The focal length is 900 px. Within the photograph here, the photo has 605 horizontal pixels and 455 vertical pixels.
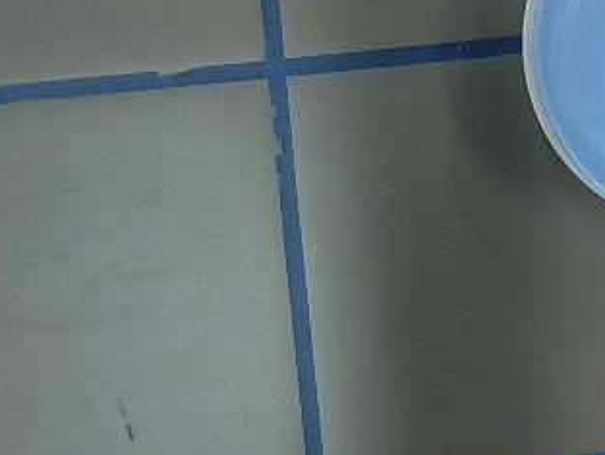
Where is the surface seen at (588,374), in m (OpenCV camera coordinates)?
(0.162, 0.083, 0.507)

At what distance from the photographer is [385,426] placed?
517 millimetres

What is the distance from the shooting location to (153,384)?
1.703 feet

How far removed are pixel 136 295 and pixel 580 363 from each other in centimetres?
25.3

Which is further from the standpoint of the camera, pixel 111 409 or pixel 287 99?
pixel 111 409

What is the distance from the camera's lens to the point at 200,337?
0.51 meters

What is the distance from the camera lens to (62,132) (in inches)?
19.65

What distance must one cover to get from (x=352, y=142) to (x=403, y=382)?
0.14 m

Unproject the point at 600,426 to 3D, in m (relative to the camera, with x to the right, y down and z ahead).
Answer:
(0.170, 0.113, 0.511)

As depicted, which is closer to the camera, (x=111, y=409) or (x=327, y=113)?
(x=327, y=113)

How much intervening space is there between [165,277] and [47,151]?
3.73 inches

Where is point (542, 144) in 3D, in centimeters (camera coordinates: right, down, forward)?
(13.3, -4.6, 48.8)

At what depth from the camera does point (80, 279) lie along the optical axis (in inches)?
20.12

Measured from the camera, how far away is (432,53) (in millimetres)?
484

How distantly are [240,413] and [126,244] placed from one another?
4.53 inches

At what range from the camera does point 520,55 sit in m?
0.48

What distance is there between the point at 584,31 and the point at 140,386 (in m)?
0.32

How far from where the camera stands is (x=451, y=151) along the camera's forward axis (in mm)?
491

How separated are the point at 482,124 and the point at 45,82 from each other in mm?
241

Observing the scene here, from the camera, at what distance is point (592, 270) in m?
0.50
